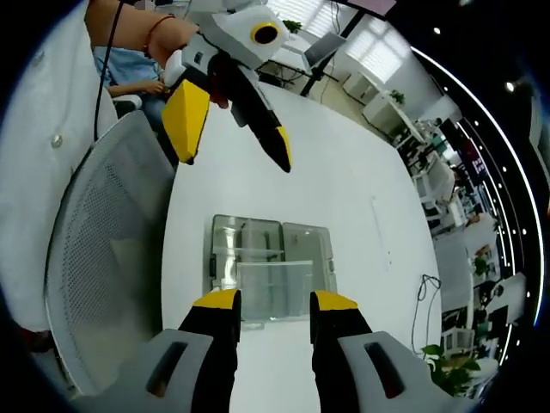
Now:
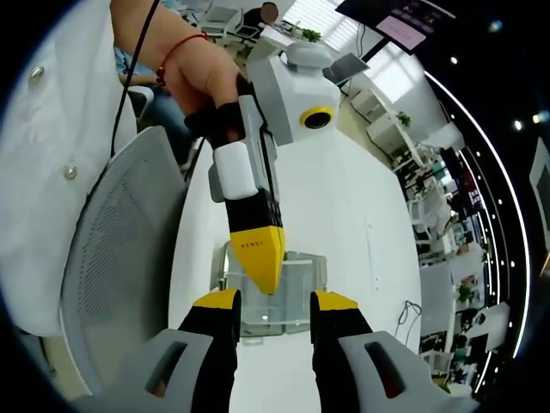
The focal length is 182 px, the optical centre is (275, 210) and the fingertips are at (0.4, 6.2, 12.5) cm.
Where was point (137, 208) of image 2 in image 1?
[122, 192]
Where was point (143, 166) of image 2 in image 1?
[127, 151]
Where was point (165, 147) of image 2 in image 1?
[147, 131]
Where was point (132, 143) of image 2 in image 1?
[114, 126]
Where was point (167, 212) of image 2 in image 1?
[154, 199]
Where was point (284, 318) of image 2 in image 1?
[287, 300]
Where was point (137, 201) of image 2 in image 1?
[123, 186]
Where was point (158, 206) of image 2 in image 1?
[145, 192]
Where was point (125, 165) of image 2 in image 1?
[109, 145]
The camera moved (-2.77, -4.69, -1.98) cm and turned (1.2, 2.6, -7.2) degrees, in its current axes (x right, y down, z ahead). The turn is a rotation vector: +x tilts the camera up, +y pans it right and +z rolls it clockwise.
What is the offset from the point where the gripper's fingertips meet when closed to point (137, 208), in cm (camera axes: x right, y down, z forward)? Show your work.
Match in image 1: (122, 192)
Lens distortion: too large to triangulate
Depth: about 20.3 cm
Right of the camera: about -19.5 cm
Down from the camera: about -0.3 cm
From the fingertips = (right, down, depth) - fingertips = (-19.5, -0.3, 20.3) - (0.4, 6.2, 12.5) = (-19.9, -6.5, 7.8) cm
Between the fingers? no
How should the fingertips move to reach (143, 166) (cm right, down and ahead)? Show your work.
Match in image 1: (127, 151)
Lens distortion: too large to triangulate
Depth: about 19.3 cm
Right of the camera: about -17.7 cm
Down from the camera: about -6.0 cm
From the fingertips = (right, down, depth) - fingertips = (-17.7, -6.0, 19.3) - (0.4, 6.2, 12.5) = (-18.1, -12.2, 6.8) cm
Between the fingers? no
